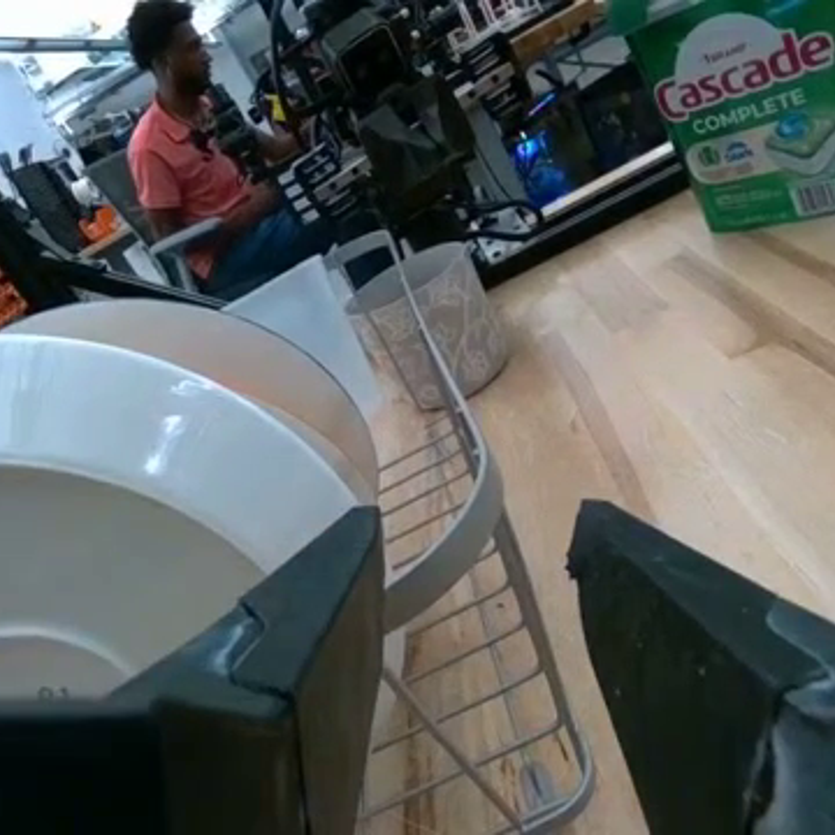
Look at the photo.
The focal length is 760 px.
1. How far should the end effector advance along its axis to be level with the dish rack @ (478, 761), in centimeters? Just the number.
12.4
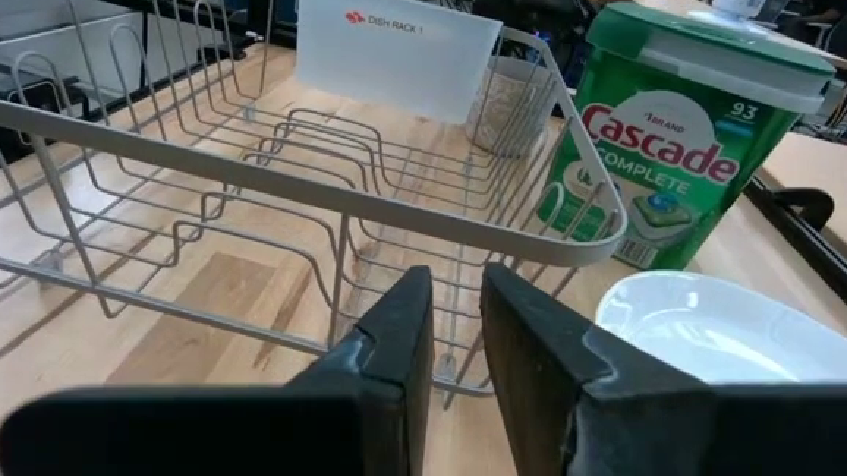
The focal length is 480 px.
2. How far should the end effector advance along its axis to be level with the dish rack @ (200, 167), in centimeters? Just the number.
6.1
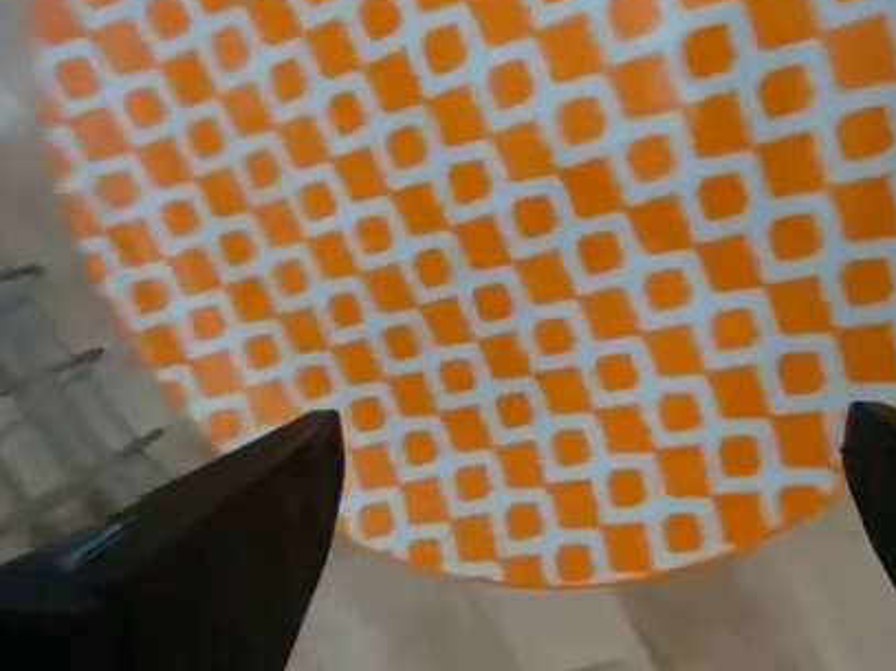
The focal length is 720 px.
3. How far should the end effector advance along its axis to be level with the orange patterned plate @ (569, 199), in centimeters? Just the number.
6.4
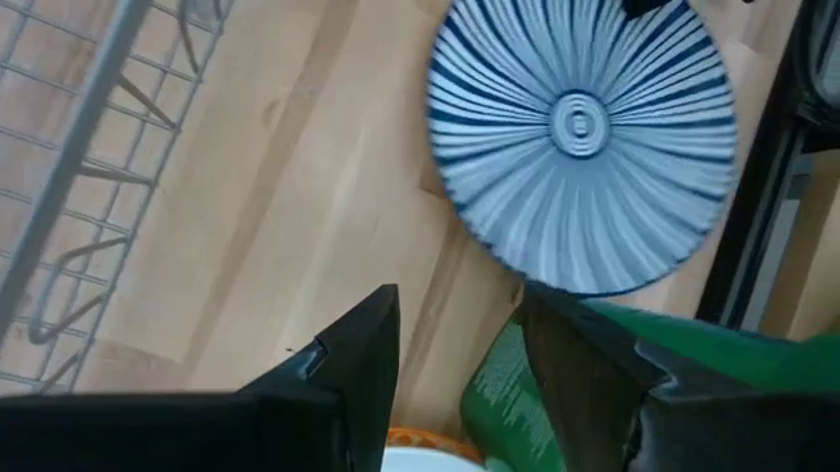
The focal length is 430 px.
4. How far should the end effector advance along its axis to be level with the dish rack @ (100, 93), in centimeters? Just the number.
13.8
